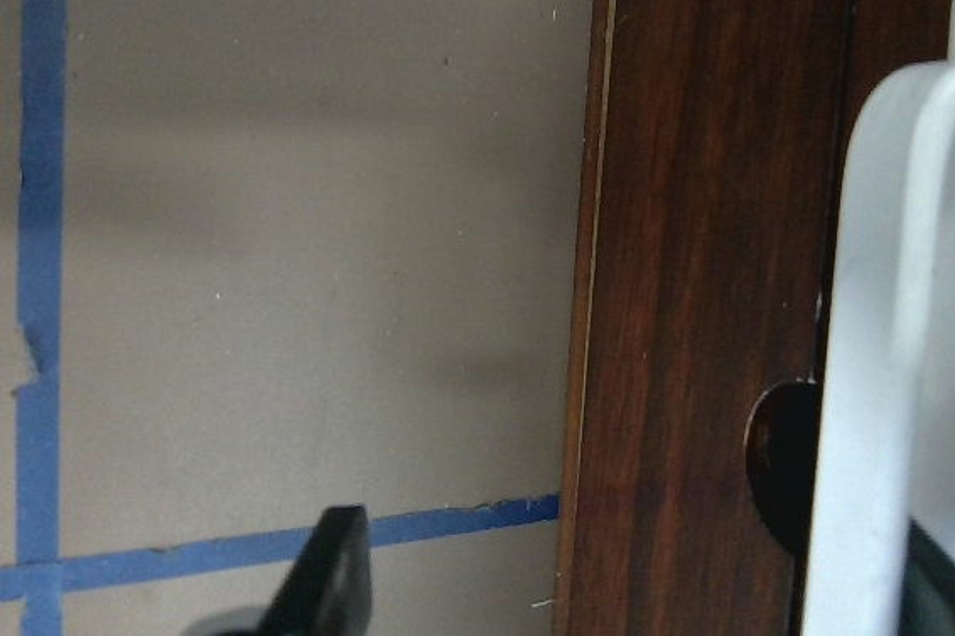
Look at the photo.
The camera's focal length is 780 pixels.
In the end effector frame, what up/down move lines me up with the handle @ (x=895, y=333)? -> 4.8 centimetres up
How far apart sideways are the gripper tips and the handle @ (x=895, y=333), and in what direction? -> 4.1 centimetres to the right
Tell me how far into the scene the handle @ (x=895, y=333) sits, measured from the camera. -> About 11.7 centimetres
